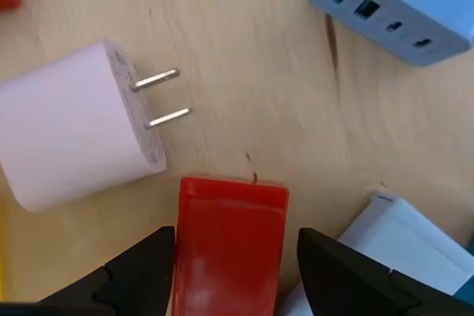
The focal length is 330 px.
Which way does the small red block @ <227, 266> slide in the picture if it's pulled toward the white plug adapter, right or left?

left

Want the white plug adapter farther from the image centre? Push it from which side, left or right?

right

